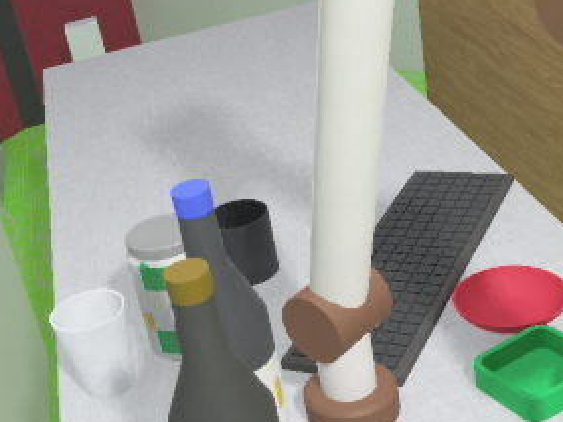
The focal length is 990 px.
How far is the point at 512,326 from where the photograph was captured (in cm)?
98.0

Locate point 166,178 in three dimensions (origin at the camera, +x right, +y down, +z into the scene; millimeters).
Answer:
(-174, -49, 1501)

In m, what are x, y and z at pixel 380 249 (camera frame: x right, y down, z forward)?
(0.115, 0.046, 1.175)

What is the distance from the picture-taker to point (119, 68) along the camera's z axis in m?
2.023

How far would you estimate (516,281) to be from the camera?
1.073 meters

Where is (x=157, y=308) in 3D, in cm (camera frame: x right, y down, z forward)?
(-13.0, 10.2, 103.0)

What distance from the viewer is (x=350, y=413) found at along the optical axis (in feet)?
2.923

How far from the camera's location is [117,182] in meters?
1.519

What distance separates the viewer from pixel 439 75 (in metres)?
2.225

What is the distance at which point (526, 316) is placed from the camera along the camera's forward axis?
103.2 centimetres

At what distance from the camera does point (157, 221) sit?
105.2cm

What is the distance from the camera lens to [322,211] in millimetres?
802
